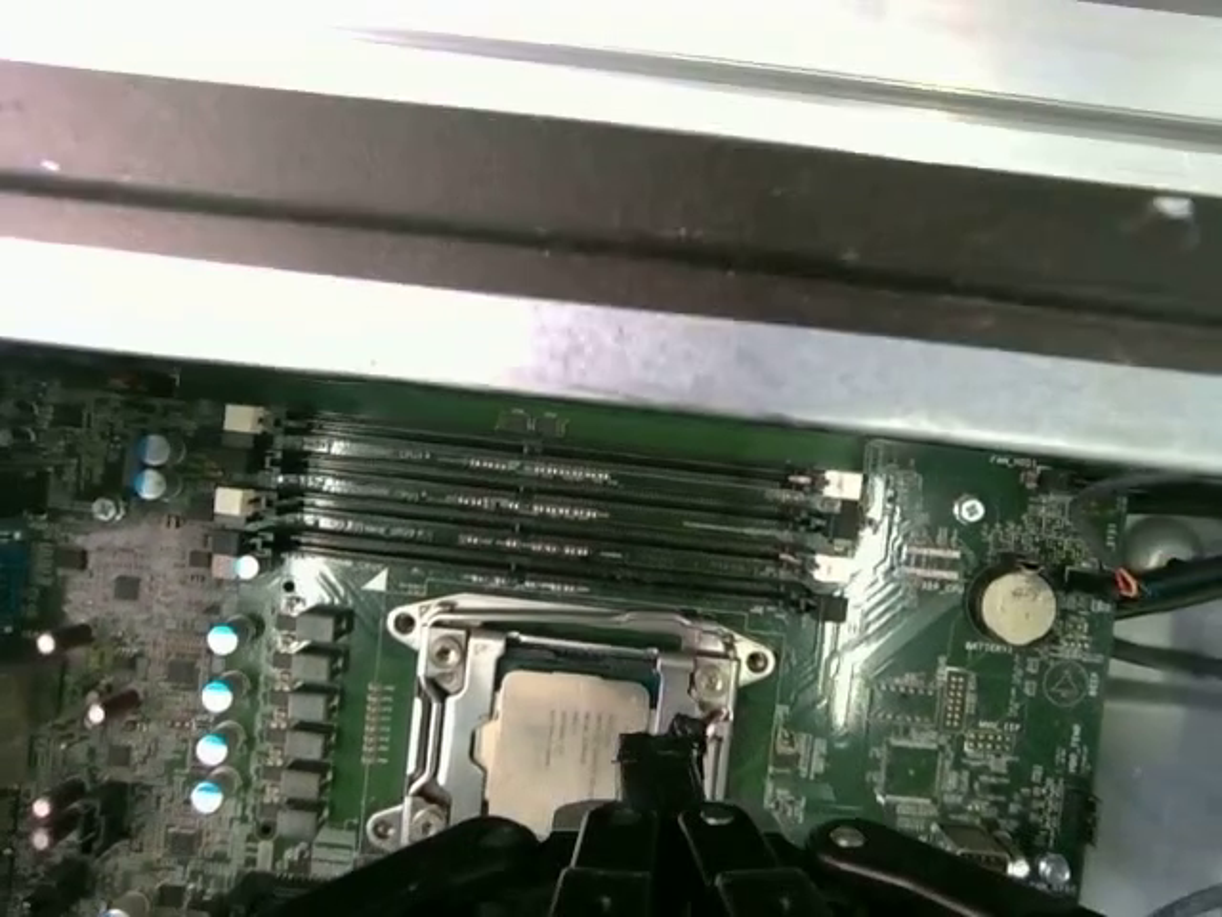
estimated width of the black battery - Black battery not found.
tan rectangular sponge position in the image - Not in the image.
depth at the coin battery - 20 centimetres.
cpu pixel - (550, 734)
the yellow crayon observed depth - Not in this picture.
